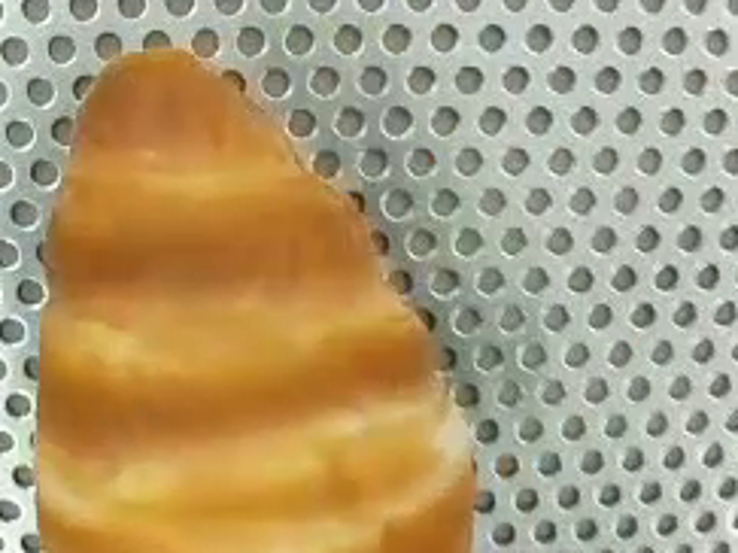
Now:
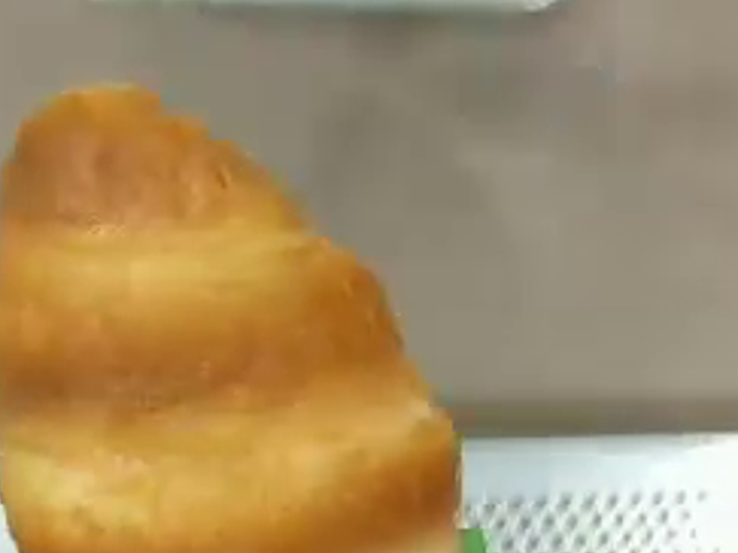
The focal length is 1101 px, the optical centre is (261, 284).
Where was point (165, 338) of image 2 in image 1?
moved
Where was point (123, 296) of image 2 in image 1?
moved
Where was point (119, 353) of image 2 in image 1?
moved
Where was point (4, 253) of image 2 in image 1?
moved
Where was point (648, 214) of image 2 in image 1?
out of view
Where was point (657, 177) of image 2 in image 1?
out of view
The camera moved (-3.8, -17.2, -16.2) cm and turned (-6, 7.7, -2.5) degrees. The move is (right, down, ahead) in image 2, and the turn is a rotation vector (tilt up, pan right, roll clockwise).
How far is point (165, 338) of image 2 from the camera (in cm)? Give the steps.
Match in image 1: it moved, so can't triangulate
Estimated depth ≈ 10.5 cm
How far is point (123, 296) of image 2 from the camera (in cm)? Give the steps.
Match in image 1: it moved, so can't triangulate
Estimated depth ≈ 10.6 cm
